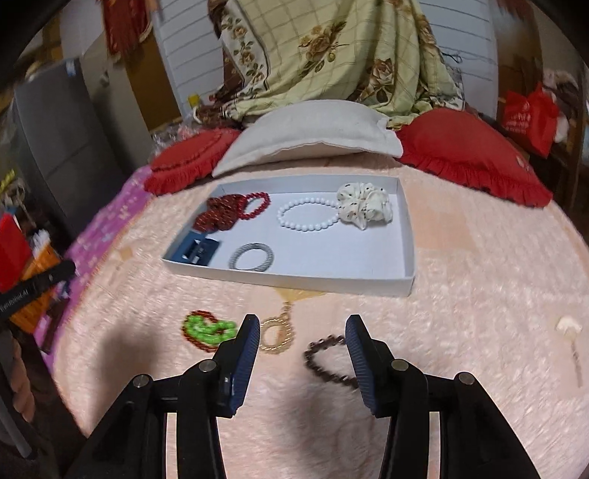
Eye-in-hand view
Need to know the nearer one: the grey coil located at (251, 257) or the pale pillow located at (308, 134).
the grey coil
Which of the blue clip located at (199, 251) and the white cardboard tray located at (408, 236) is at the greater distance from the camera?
the blue clip
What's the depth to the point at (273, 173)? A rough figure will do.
49 centimeters
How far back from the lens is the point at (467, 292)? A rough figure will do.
20 centimeters
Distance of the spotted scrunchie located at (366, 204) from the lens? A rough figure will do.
28 centimeters
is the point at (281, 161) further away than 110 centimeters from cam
no
